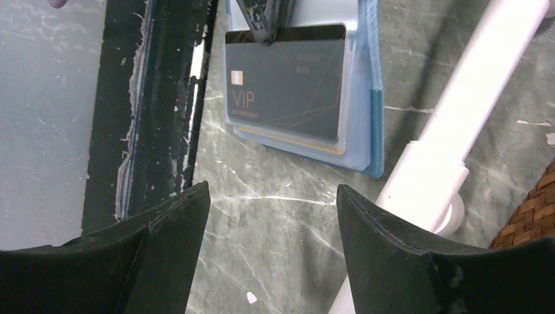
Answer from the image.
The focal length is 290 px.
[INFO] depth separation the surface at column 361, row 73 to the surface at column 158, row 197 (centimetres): 13.8
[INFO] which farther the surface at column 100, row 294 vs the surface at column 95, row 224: surface at column 95, row 224
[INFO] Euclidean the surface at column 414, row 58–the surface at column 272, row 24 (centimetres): 11.5
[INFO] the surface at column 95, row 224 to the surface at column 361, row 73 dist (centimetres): 29.7
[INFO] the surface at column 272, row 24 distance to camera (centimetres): 14.4
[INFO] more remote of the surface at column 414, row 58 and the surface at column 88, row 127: surface at column 88, row 127
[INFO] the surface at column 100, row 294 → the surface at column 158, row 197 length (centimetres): 22.2
